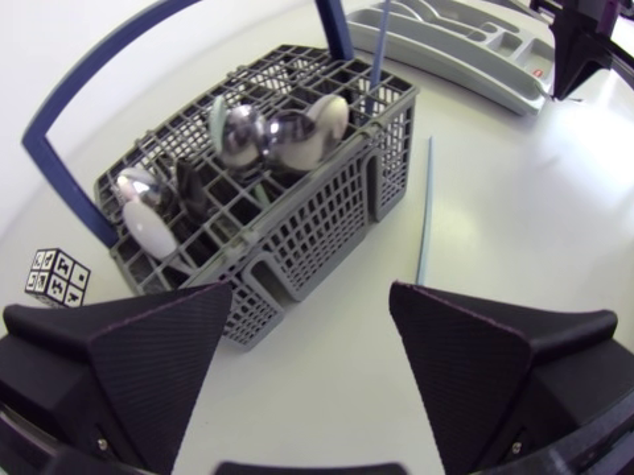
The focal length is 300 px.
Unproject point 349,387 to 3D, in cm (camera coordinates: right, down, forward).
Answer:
(2.4, 11.2, 20.3)

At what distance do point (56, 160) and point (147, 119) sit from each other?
1.390 ft

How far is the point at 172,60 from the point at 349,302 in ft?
2.065

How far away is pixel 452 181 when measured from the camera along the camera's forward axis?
0.910 ft

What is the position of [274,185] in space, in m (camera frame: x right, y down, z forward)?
(-0.022, -0.027, 0.153)

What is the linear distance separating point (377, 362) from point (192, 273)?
150mm

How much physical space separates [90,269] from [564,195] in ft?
1.855

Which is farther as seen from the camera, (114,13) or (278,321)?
(114,13)

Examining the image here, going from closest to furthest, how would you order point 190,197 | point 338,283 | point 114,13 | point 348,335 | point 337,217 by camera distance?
1. point 190,197
2. point 337,217
3. point 348,335
4. point 338,283
5. point 114,13

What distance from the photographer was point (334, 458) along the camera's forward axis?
0.579ft

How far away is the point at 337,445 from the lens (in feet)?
0.597

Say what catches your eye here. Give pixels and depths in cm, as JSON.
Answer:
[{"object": "small patterned cube", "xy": [57, 275], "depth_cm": 24.0}]

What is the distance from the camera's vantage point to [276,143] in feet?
0.452

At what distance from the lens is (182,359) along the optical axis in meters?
0.072

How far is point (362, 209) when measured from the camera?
0.732 feet

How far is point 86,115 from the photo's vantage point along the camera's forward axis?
44.6 centimetres

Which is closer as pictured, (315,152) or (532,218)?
(315,152)

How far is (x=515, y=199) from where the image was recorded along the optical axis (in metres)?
0.253
